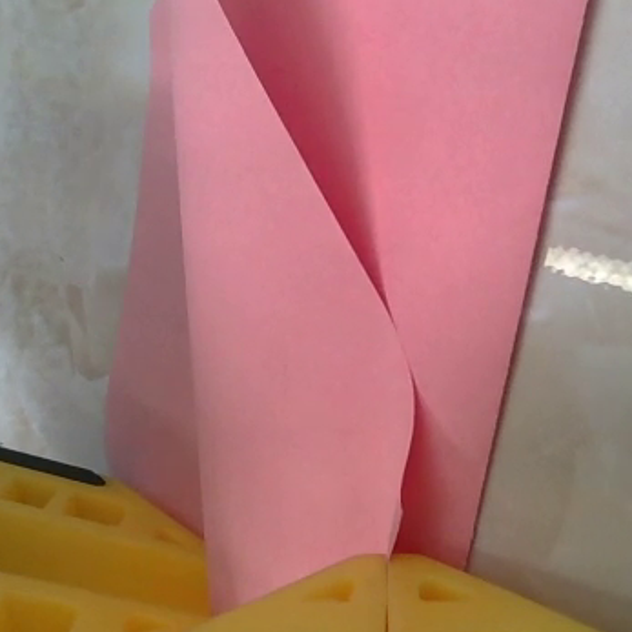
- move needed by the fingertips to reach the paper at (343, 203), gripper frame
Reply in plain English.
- 0.007 metres left, 0.043 metres up and 0.030 metres forward in the gripper frame.
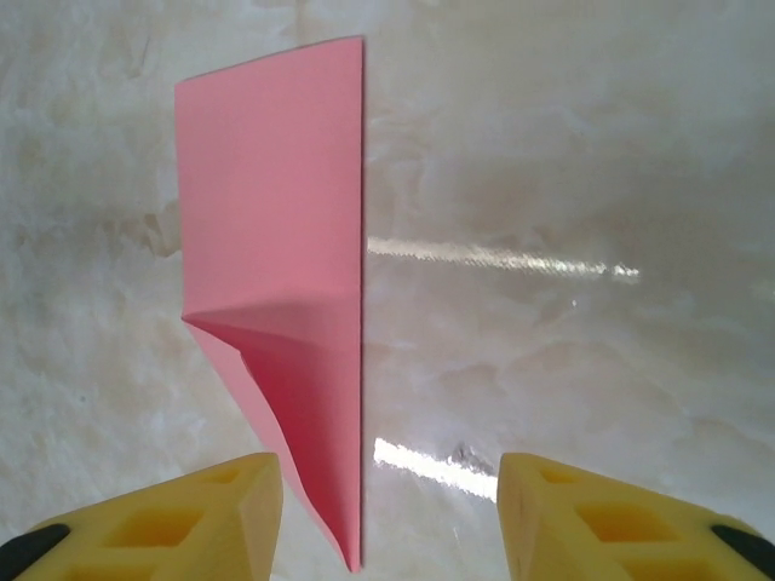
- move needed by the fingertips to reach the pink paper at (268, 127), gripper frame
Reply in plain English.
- 0.046 metres left, 0.051 metres up and 0.124 metres forward in the gripper frame.
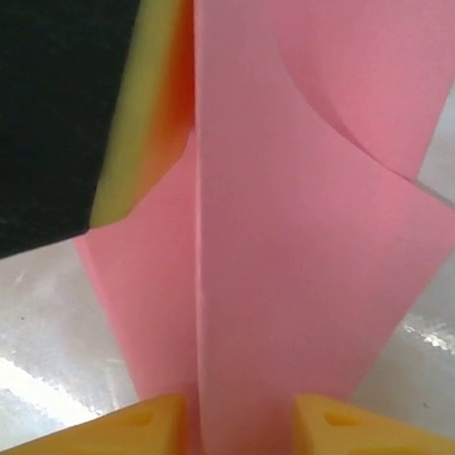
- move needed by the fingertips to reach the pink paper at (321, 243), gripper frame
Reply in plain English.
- 0.016 metres right, 0.028 metres up and 0.017 metres forward in the gripper frame.
